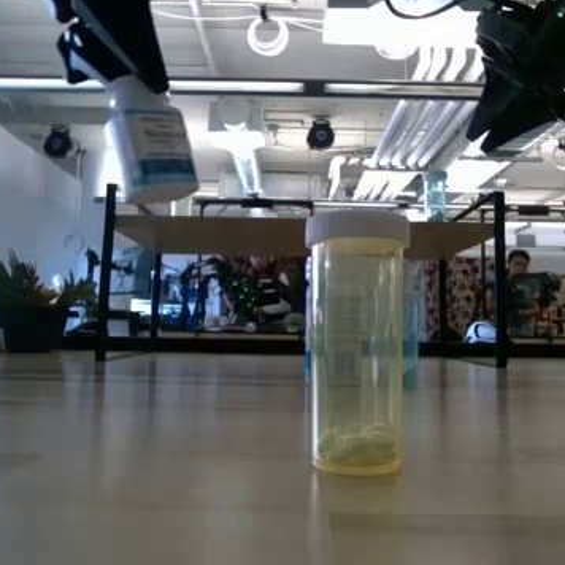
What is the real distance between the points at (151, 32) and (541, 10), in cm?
39.3
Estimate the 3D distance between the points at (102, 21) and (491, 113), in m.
0.379
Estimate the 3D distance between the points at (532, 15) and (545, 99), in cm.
8.5
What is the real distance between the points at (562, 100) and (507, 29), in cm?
16.9
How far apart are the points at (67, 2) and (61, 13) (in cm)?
1.2
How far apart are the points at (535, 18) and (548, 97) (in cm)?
8.5
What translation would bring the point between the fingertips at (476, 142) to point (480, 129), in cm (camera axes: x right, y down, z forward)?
-0.6, -0.7, -2.5
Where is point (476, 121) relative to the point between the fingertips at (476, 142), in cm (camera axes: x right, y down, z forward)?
-0.8, -1.6, -2.3
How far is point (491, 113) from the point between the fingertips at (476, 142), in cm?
4.1
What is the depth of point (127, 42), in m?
0.341
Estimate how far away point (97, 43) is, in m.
0.387
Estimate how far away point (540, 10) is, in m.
0.512
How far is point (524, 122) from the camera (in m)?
0.552
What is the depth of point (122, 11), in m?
0.343
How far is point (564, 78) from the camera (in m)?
0.517
